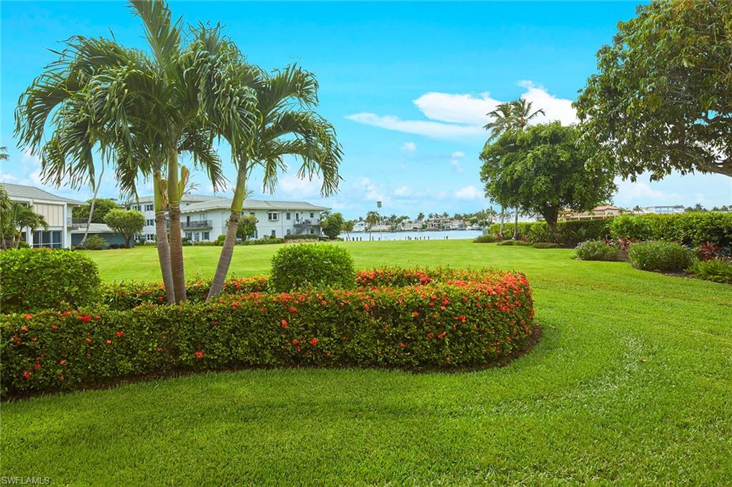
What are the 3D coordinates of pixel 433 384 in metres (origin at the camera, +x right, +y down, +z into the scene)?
(0.70, 1.46, 4.24)

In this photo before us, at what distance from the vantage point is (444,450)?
3008mm

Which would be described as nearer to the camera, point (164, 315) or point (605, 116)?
point (164, 315)

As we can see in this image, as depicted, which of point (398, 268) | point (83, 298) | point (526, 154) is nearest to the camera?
point (83, 298)

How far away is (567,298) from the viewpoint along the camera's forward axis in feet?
30.3

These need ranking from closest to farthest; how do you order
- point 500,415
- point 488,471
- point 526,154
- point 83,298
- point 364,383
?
point 488,471 < point 500,415 < point 364,383 < point 83,298 < point 526,154

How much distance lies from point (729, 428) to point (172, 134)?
6805mm

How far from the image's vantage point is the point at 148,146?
224 inches

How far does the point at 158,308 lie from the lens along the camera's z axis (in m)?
4.57

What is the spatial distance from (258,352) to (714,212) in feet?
61.9

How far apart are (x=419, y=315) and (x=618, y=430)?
2.20 meters

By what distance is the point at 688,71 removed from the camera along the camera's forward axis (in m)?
10.5

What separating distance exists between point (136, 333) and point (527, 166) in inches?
1074

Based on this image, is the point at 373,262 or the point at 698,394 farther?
the point at 373,262

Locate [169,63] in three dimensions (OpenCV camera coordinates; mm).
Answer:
(-2550, -2336, 5316)

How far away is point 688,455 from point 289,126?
5770 mm

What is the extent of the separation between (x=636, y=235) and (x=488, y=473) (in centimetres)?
2044

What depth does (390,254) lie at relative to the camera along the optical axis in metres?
23.1

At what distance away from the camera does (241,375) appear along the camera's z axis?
14.5ft

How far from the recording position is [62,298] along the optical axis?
4.99 m

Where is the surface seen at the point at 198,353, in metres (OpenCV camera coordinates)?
(-1.83, 1.20, 4.46)

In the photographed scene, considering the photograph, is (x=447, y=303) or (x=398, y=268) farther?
(x=398, y=268)

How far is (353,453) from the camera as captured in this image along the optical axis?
2951 mm
